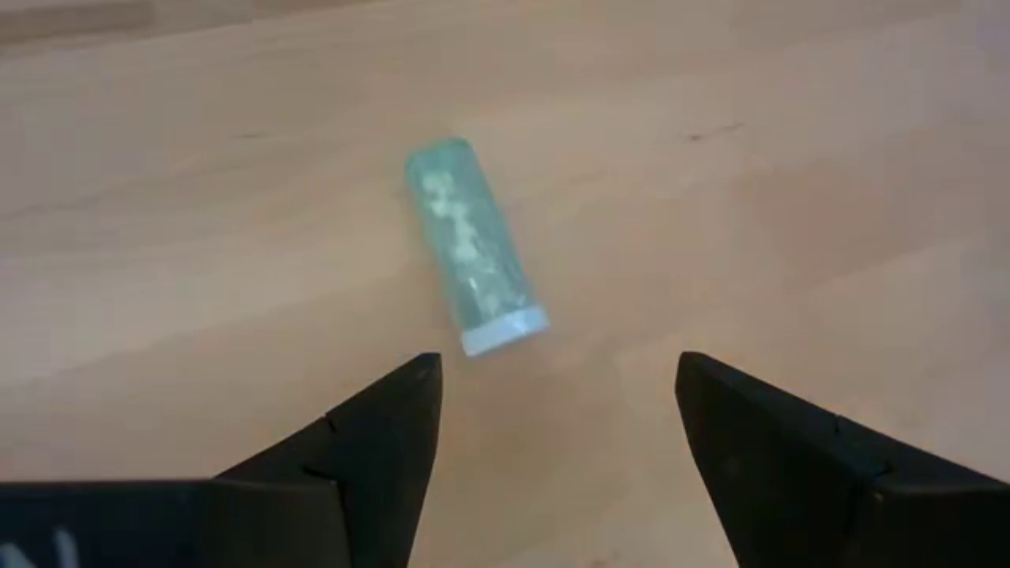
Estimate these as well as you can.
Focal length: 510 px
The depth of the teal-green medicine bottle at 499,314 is 15 cm.
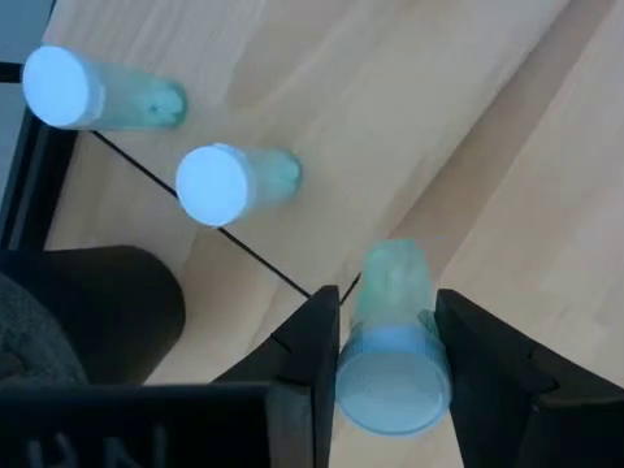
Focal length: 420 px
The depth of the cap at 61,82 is 14 cm.
